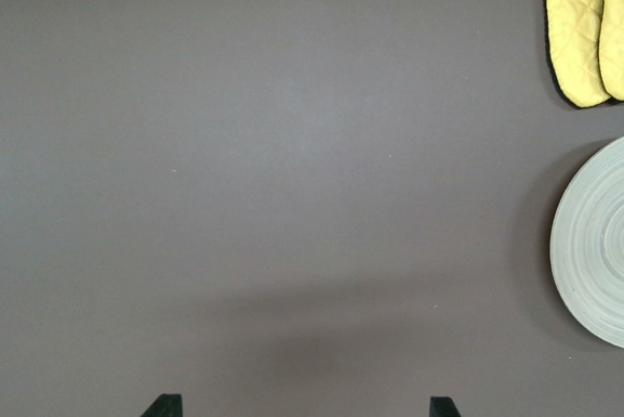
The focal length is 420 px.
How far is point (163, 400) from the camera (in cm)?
14.4
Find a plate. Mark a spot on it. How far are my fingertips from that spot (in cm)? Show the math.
Where the fingertips would meet: pixel (308, 405), depth ≈ 16.4 cm
Plate: pixel (613, 244), depth ≈ 54.9 cm
Forward = object depth - fingertip depth = 54.9 - 16.4 = 38.5 cm
Right of the fingertips ≈ 38.0 cm
Down from the fingertips ≈ -6.5 cm
Distance = √(forward² + right² + down²) = √(38.5² + 38.0² + (-6.5)²) = 54.5 cm
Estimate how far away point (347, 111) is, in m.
0.535
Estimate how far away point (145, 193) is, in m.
0.540
